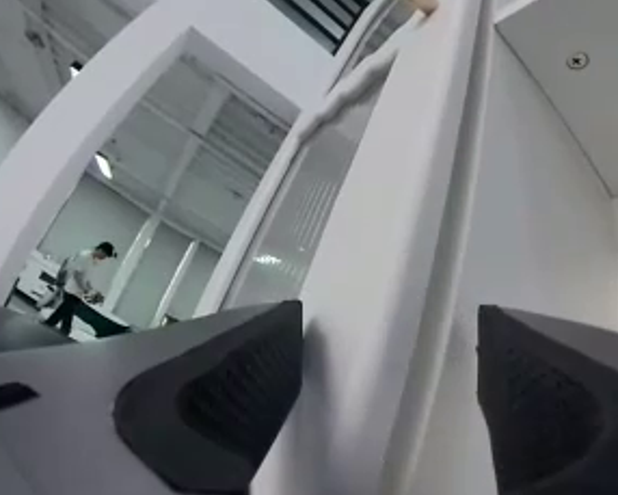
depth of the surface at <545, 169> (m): 0.16
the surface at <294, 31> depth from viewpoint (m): 1.59
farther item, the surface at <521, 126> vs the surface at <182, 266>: surface at <182, 266>
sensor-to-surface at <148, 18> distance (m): 1.24
